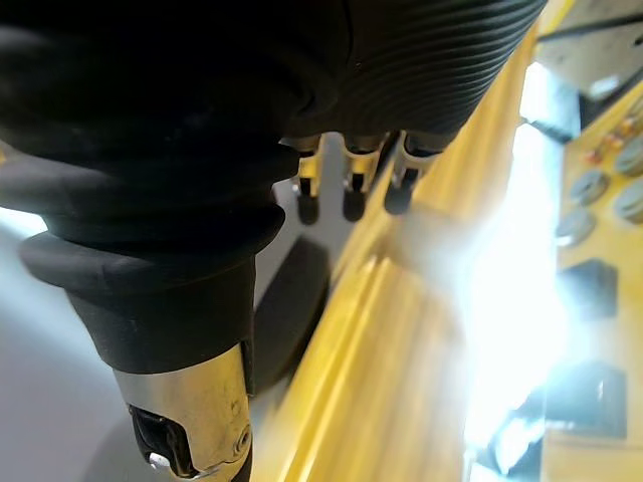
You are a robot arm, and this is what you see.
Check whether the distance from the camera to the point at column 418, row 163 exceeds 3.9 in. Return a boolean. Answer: True
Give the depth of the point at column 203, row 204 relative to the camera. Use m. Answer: 0.055 m
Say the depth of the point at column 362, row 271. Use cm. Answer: 18.6 cm
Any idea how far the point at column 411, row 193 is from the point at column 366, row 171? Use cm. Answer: 2.8 cm
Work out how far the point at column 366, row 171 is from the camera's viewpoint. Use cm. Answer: 17.0 cm
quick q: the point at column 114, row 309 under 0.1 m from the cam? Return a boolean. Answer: True
